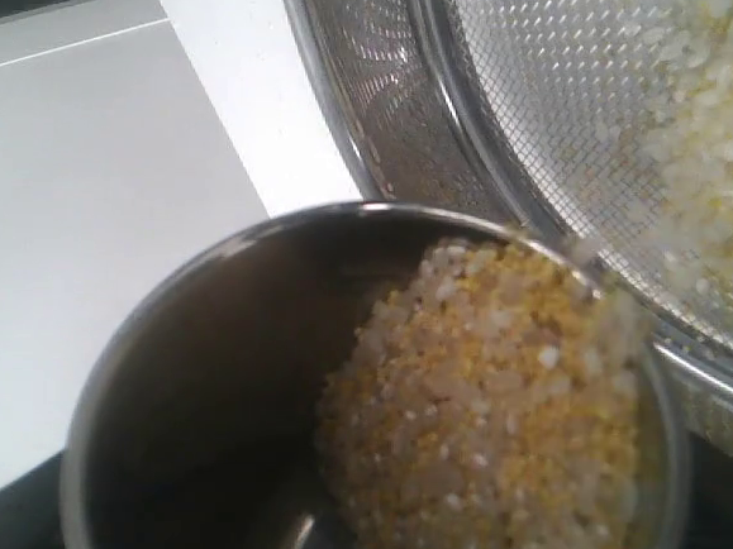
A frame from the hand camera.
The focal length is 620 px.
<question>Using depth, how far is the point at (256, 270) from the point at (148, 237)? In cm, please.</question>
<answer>82.7 cm</answer>
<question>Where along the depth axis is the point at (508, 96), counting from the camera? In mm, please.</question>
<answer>175 mm</answer>
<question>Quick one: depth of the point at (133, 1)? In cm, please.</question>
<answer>90.7 cm</answer>
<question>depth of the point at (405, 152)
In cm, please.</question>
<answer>17.5 cm</answer>
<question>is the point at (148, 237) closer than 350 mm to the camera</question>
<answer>Nope</answer>
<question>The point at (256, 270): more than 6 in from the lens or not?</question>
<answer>Nope</answer>
